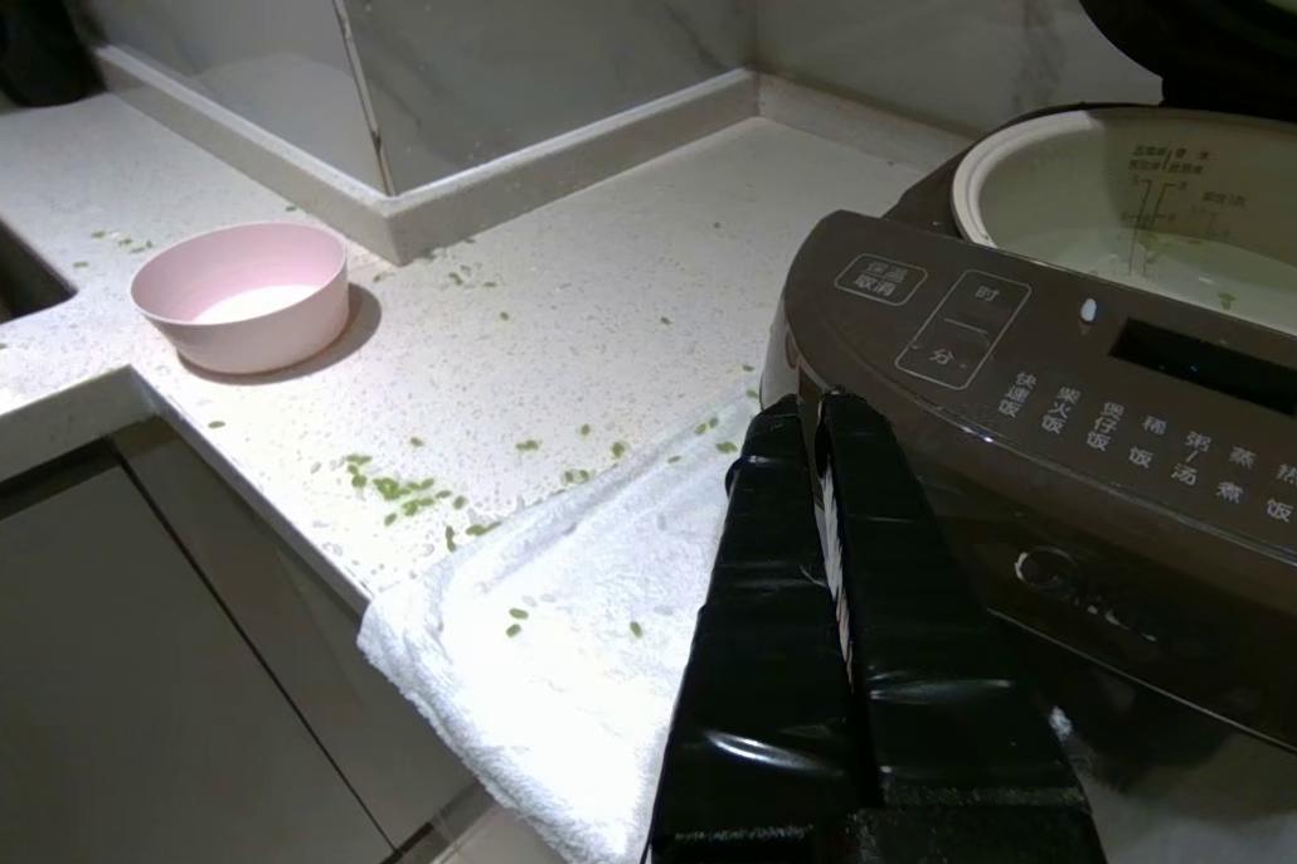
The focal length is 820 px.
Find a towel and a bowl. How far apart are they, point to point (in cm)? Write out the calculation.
Towel: pixel (529, 644), depth ≈ 35.5 cm
Bowl: pixel (237, 291), depth ≈ 54.6 cm
Gap in the image plane ≈ 31.8 cm
Depth gap = 54.6 − 35.5 = 19.1 cm
Total distance = √(gap in the image plane² + depth gap²) = √(31.8² + 19.1²) = 37.1 cm
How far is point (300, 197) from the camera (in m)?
0.630
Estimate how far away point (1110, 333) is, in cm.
20.4
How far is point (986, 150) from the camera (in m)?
0.348
